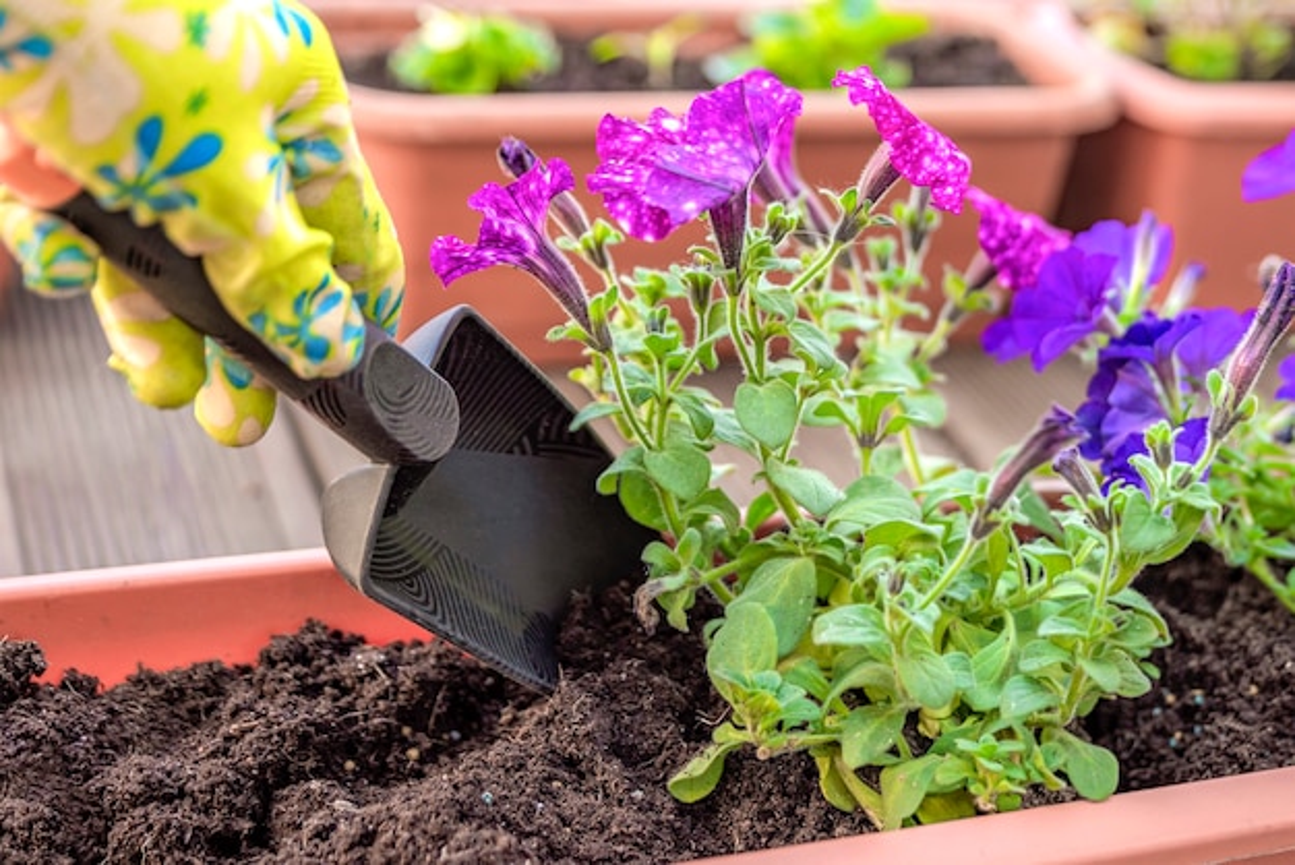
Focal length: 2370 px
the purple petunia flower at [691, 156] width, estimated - 68 mm
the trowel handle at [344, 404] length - 131 mm
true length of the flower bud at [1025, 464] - 46 mm
